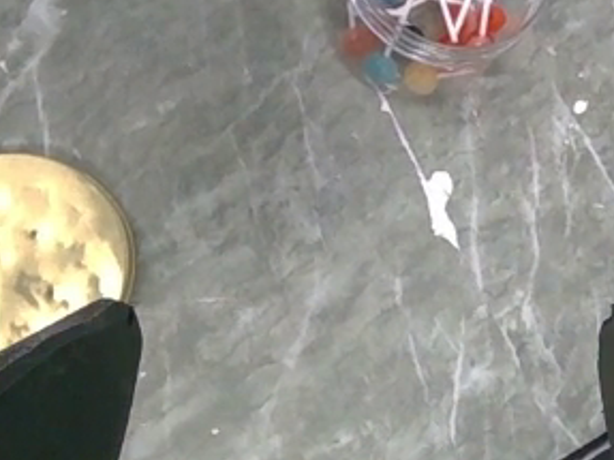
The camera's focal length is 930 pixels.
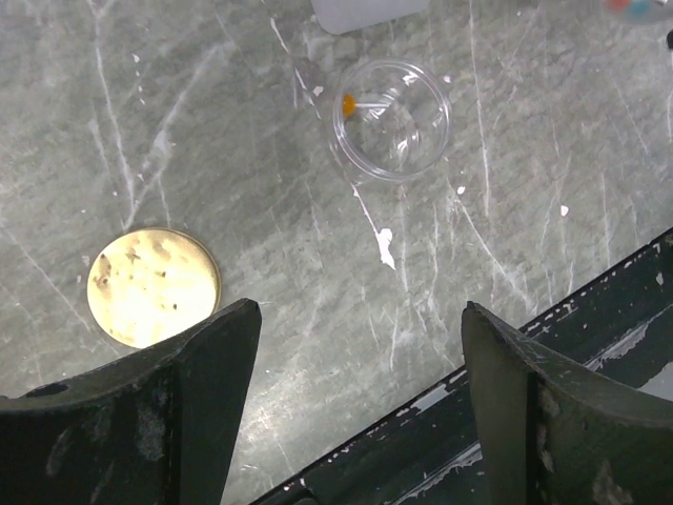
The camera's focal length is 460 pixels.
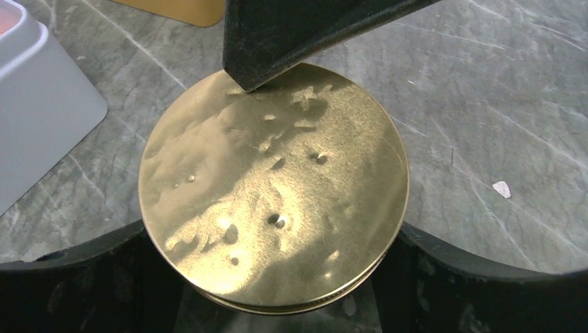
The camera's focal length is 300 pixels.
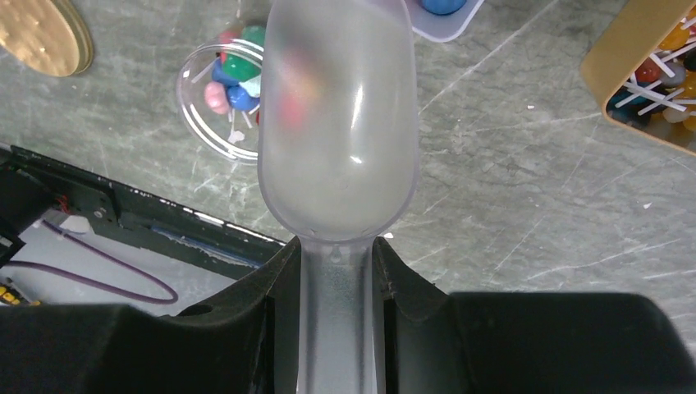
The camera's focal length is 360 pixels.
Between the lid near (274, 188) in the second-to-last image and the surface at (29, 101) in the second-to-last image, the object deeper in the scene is the surface at (29, 101) in the second-to-last image.
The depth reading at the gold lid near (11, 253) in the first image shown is 355 millimeters.
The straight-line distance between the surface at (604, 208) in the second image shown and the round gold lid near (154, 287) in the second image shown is 395 millimeters.
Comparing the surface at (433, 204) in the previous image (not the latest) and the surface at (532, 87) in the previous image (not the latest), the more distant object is the surface at (532, 87) in the previous image (not the latest).
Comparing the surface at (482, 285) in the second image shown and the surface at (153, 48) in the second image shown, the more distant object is the surface at (482, 285) in the second image shown.
